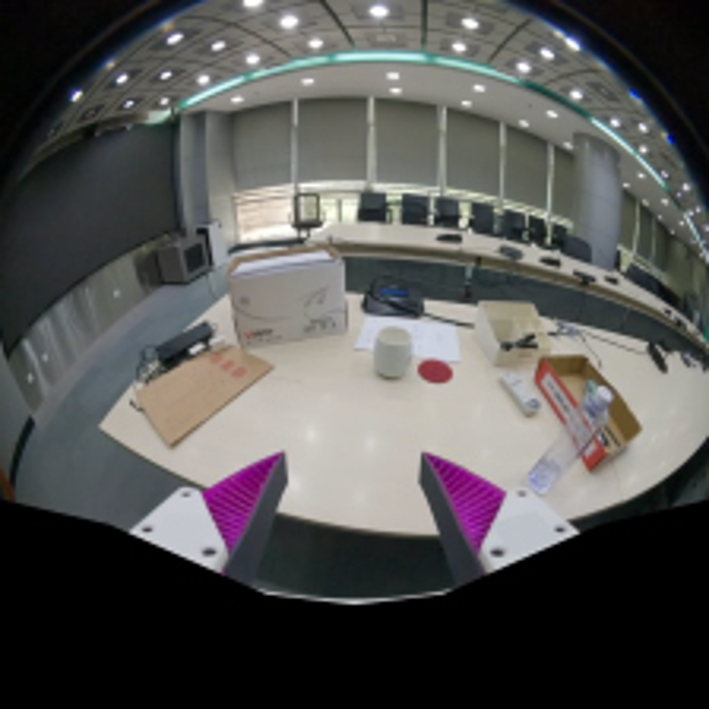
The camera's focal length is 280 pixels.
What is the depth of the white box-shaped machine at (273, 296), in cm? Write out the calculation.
True size ~ 29.7 cm
Opposite edges: (233, 302), (343, 287)
Size in pixels = sqrt((343 - 233)**2 + (302 - 287)**2) = 111 px
Distance from the camera = focal length * true size / size in pixels = 280 * 29.7 / 111 = 74.9 cm
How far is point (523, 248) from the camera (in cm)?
216.3
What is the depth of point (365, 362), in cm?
71.2
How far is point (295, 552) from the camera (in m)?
0.956
